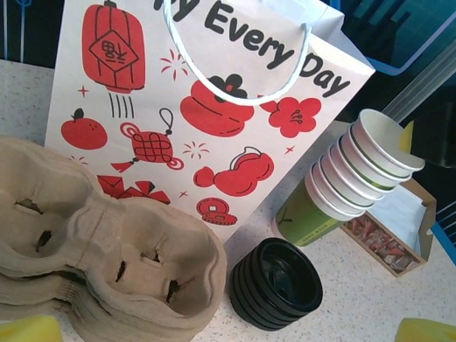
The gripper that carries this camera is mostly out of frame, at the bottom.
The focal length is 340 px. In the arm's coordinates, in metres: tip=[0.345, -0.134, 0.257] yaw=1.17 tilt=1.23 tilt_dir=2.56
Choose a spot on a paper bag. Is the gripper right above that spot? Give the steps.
Paper bag: pixel (190, 117)
Going straight down, the gripper lands: below the image
Offset right in the image ~ 0.002 m
Offset up in the image ~ 0.201 m
Image right, in the arm's axes = (cos(yaw), sin(yaw)) = (cos(1.17), sin(1.17)) = (0.390, 0.921)
Image up, in the arm's axes = (-sin(yaw), cos(yaw)) = (-0.921, 0.390)
Move = offset right * image right + offset up * image up = 0.002 * (0.390, 0.921) + 0.201 * (-0.921, 0.390) = (-0.184, 0.080) m
Target = tip + move = (0.345, -0.134) + (-0.184, 0.080) = (0.161, -0.054) m
Distance to move = sqrt((-0.184)**2 + 0.080**2) = 0.201 m
Lined up (within 0.02 m)? 0.201 >= 0.02, so no
